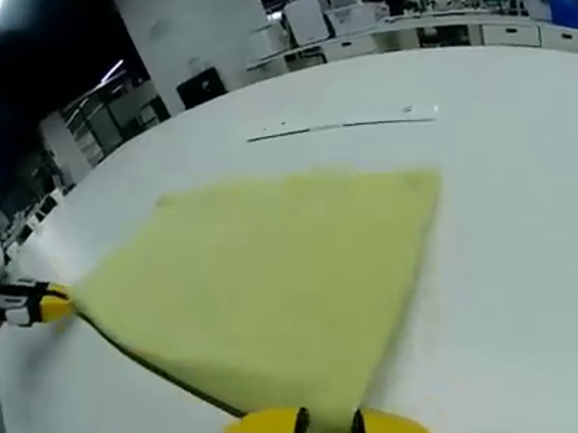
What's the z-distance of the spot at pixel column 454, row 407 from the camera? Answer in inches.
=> 3.8 inches
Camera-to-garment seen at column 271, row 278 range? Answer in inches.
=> 7.4 inches
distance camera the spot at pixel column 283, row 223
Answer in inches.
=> 9.3 inches
